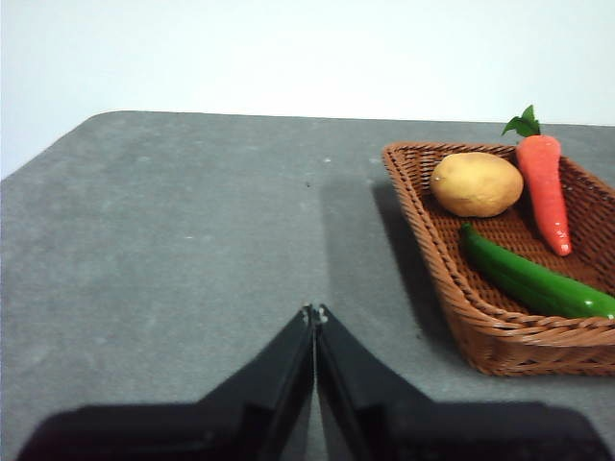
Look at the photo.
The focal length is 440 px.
Depth reading at the green pepper at (528, 279) in cm? Leave out the unit.
30.6
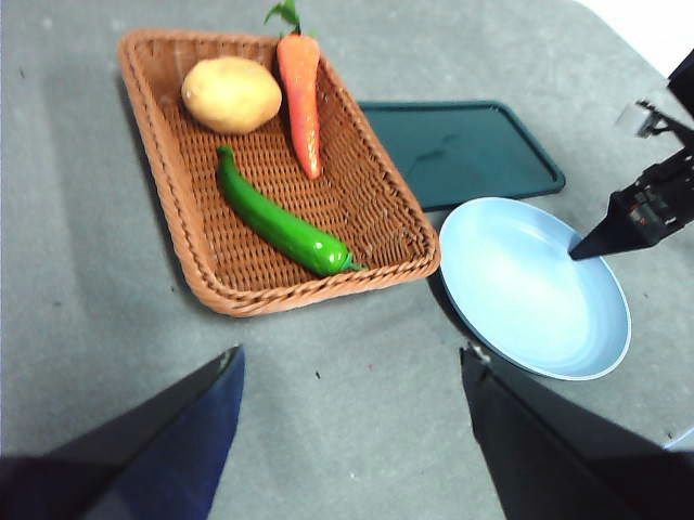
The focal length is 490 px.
Depth reading at the potato at (232, 94) in cm? Leave out the unit.
40.8
